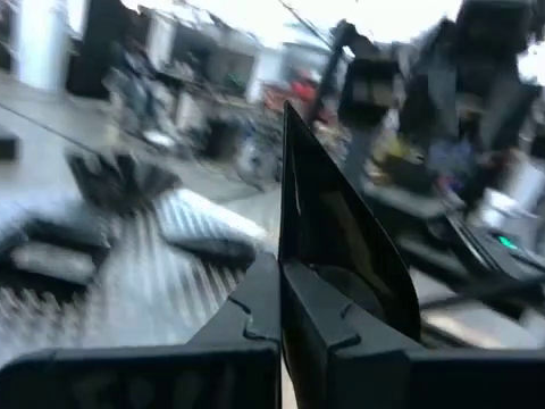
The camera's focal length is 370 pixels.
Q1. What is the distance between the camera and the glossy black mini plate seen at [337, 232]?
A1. It's roughly 0.12 m from the lens.

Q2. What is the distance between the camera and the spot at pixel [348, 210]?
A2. It's roughly 0.12 m from the lens.

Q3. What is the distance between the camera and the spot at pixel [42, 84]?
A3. It's roughly 4.36 m from the lens.

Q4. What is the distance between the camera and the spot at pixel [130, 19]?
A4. It's roughly 4.06 m from the lens.

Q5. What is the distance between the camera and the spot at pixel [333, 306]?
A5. It's roughly 0.07 m from the lens.

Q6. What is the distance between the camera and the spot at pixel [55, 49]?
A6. It's roughly 4.25 m from the lens.

